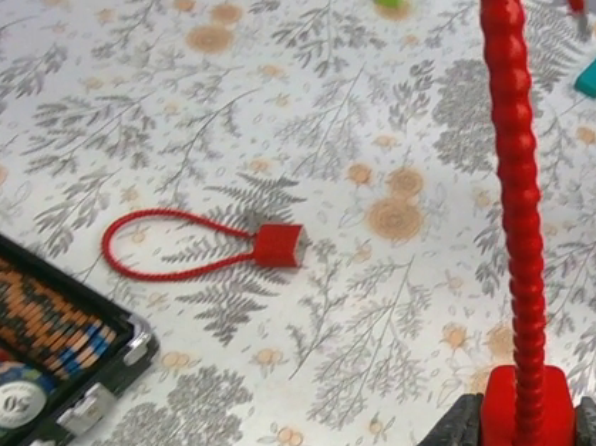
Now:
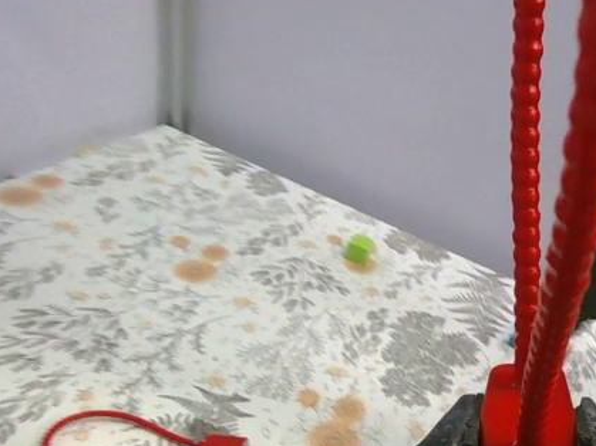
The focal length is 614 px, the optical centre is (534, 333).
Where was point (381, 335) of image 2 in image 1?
[430, 94]
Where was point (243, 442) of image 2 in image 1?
[300, 230]
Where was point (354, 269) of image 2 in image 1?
[387, 15]
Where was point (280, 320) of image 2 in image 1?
[315, 88]
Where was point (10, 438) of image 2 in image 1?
[71, 246]
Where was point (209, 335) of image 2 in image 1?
[241, 115]
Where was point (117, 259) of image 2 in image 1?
[121, 34]
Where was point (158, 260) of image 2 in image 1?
[165, 30]
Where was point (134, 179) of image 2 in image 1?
out of view
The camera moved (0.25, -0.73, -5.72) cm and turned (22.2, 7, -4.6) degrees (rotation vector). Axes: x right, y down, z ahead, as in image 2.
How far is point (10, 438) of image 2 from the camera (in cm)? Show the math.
Same point in image 1: (71, 246)
Lens distortion: too large to triangulate
Depth by eye ≈ 44.8 cm
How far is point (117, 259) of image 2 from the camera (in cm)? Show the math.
Same point in image 1: (121, 34)
Lens distortion: too large to triangulate
Depth by eye ≈ 62.3 cm
